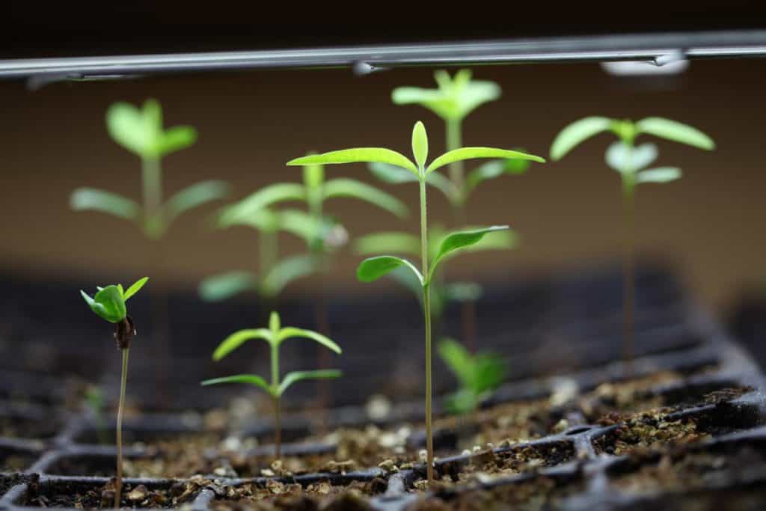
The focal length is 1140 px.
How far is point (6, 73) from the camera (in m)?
0.219
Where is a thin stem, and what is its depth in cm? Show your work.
Position in the image: (429, 325)
Edges: (422, 171), (429, 484)
Size in the image = √((429 - 422)² + (484 - 171)²) = 313 px
True size ≈ 5.8 cm
Distance from the camera = focal length · true size / size in the image = 1140 · 5.8 / 313 = 21.1 cm
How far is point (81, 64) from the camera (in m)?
0.219
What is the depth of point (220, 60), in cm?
21.9
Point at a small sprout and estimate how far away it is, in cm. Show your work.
Position in the image: (446, 245)
Edges: (413, 128), (431, 480)
Size in the image = √((431 - 413)² + (480 - 128)²) = 352 px
True size ≈ 6.4 cm
Distance from the camera = focal length · true size / size in the image = 1140 · 6.4 / 352 = 20.7 cm
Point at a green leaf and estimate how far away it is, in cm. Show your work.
Position in the image: (357, 158)
Edges: (289, 161), (416, 167)
Size in the image = √((416 - 289)² + (167 - 161)²) = 127 px
True size ≈ 2.3 cm
Distance from the camera = focal length · true size / size in the image = 1140 · 2.3 / 127 = 20.6 cm
